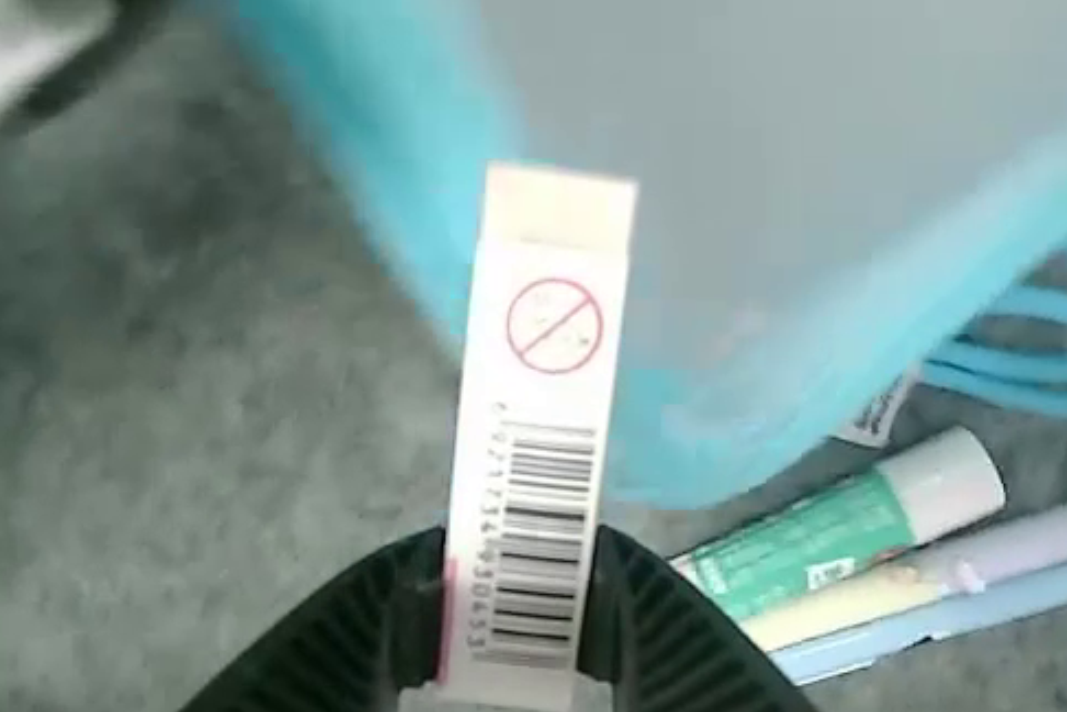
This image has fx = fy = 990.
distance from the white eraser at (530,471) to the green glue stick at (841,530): 12.9 centimeters
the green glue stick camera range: 22.5 centimeters
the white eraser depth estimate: 11.6 centimeters
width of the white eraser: 1.7 centimeters
